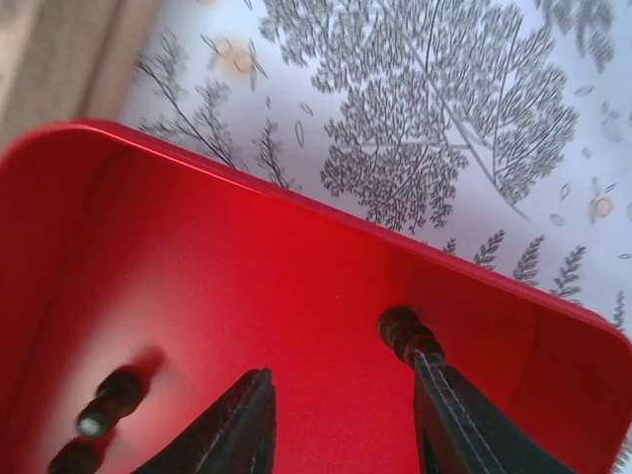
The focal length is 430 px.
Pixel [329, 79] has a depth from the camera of 16.1 cm.
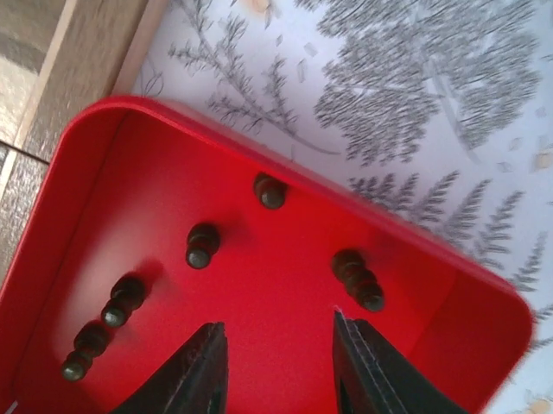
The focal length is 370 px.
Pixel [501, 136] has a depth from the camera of 18.0 cm.
